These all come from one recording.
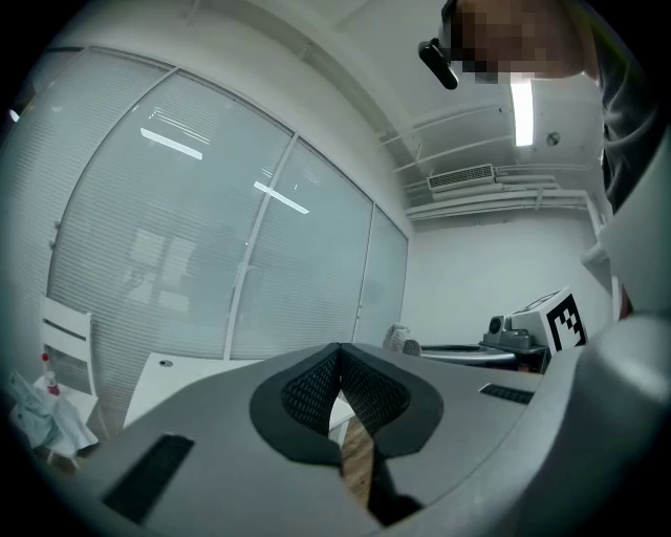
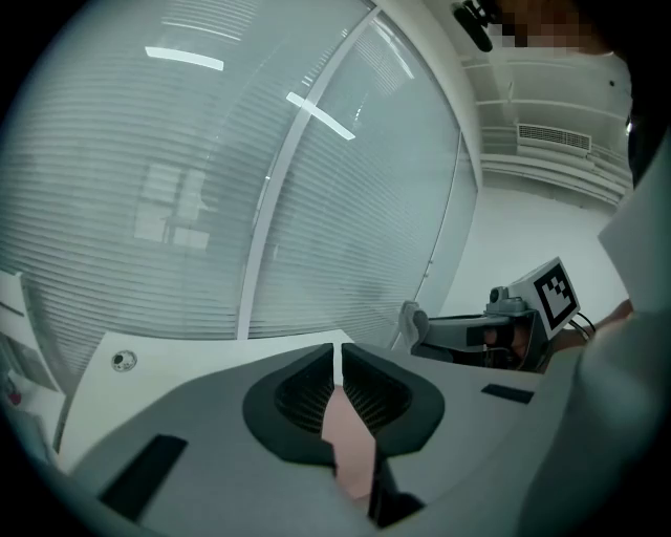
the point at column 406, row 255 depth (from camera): 2.6 ft.
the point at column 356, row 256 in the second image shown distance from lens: 2.0 ft.
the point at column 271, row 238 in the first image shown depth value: 3.0 ft.
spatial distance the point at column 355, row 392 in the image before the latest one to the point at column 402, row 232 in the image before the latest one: 7.9 ft.
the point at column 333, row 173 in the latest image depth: 1.4 ft.
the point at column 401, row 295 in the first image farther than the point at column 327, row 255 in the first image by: 3.1 ft.
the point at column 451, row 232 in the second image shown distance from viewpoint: 3.7 ft.
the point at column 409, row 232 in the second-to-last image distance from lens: 7.9 ft.
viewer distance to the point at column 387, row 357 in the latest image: 0.3 ft.
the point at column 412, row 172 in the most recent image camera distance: 2.1 ft.
